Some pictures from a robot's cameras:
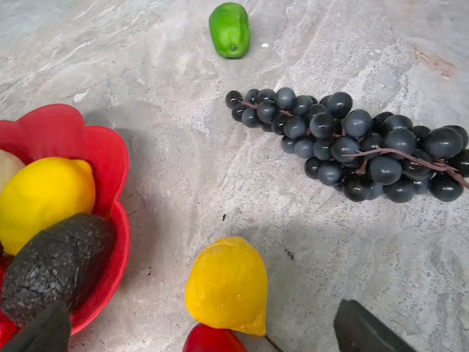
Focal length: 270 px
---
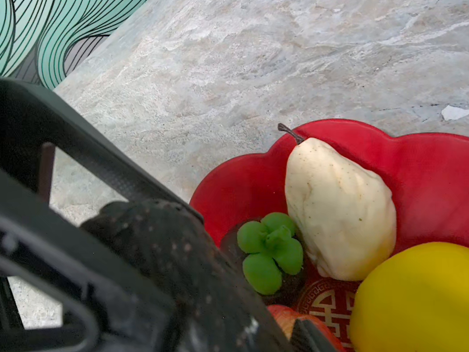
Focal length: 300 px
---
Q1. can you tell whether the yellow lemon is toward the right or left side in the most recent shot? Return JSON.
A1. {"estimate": "right"}

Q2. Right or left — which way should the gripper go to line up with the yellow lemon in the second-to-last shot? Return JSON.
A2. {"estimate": "left"}

